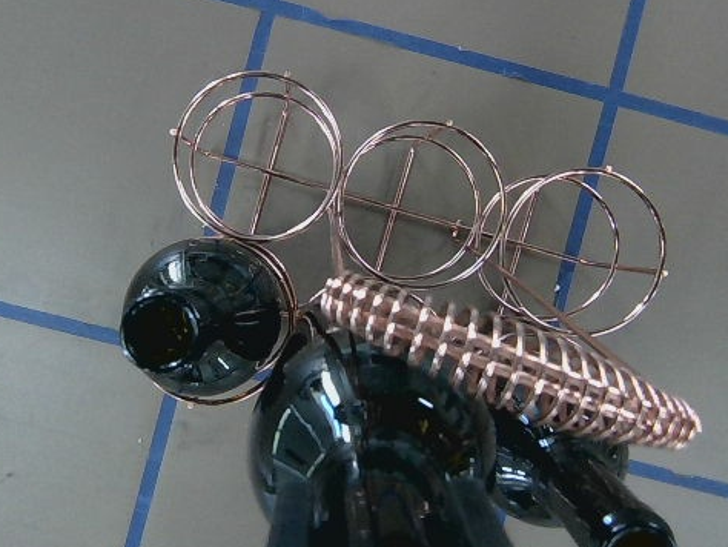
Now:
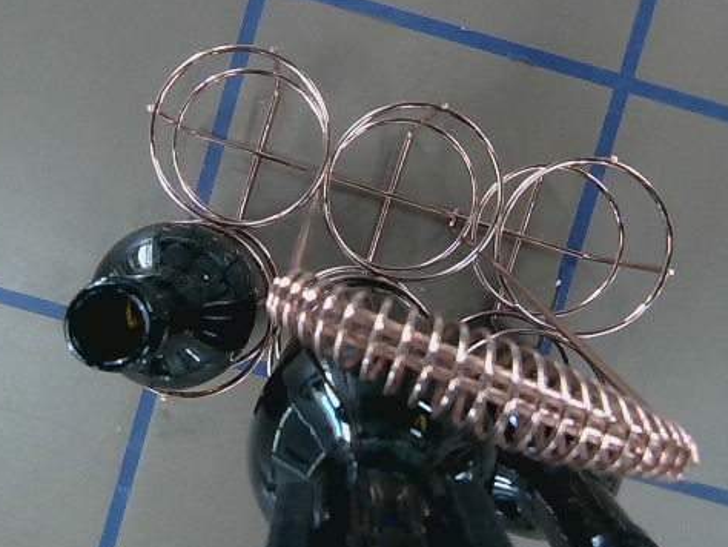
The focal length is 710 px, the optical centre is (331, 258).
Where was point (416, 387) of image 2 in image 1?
[456, 372]
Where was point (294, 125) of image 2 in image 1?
[302, 144]
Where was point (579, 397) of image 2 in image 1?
[598, 377]
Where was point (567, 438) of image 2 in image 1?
[587, 413]
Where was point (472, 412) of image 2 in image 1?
[505, 392]
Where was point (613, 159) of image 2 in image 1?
[608, 168]
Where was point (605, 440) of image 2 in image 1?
[620, 414]
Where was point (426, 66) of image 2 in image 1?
[426, 86]
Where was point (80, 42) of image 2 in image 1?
[96, 70]
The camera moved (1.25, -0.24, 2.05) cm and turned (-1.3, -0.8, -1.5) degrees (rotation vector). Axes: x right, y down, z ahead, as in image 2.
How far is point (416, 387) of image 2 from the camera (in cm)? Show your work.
Match in image 1: (456, 372)
Lens distortion: small
With the camera's turn undone = (456, 372) rotated by (1.3, 0.8, 1.5) degrees = (463, 359)
Disparity in x = 463 - 416 = 47 px
Pixels from centre = 463 - 331 = 132 px
Depth = (focal length · move right - pixels from centre · move ahead) / disparity = (710 · 1.25 - 132 · 2.05) / 47 = (887.5 - 270.6) / 47 = 616.9 / 47 = 13.1 cm
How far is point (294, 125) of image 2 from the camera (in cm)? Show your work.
Match in image 1: (302, 144)
Lens distortion: small
With the camera's turn undone = (302, 144) rotated by (1.3, 0.8, 1.5) degrees = (315, 127)
Disparity in x = 315 - 294 = 21 px
Pixels from centre = 315 - 331 = -16 px
Depth = (focal length · move right - pixels from centre · move ahead) / disparity = (710 · 1.25 - (-16) · 2.05) / 21 = (887.5 - (-32.8)) / 21 = 920.3 / 21 = 43.8 cm
